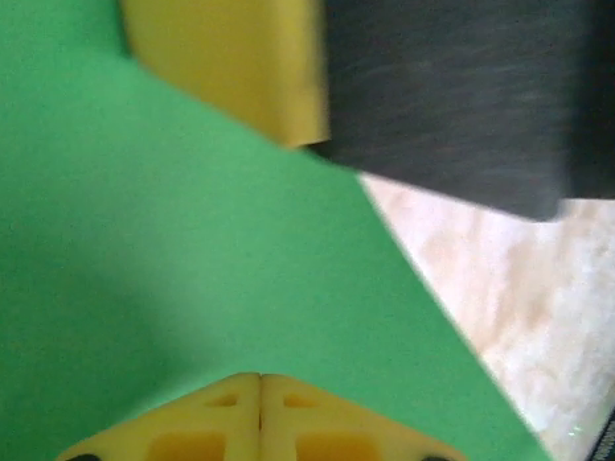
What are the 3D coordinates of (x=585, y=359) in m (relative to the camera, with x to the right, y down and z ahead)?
(0.163, 0.076, 0.326)

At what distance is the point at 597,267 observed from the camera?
316 millimetres

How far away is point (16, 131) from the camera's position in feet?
0.242

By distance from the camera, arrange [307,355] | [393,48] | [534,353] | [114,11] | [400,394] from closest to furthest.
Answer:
[393,48] < [114,11] < [307,355] < [400,394] < [534,353]

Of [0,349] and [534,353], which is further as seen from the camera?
[534,353]

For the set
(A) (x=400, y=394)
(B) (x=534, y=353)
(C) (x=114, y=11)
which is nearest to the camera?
(C) (x=114, y=11)

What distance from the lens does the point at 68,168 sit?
0.264ft

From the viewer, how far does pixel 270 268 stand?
0.119 metres

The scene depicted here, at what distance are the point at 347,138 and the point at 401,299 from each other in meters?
0.103

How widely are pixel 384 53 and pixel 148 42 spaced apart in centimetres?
3.9

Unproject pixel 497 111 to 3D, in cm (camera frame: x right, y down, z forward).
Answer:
(2.3, -1.5, 6.6)

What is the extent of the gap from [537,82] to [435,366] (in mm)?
138

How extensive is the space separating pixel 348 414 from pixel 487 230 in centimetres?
13.9

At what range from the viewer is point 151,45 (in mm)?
79

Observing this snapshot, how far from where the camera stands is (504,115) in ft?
0.217

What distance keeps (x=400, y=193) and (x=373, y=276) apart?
0.025 meters

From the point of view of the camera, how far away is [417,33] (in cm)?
6.1

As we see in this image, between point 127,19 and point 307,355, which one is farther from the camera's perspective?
point 307,355

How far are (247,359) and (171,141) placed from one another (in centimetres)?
5.3

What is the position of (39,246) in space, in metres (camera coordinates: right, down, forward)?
(-0.043, 0.003, 0.079)

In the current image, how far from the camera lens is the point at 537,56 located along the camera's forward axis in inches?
2.46

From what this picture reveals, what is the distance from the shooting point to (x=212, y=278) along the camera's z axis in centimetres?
10.7
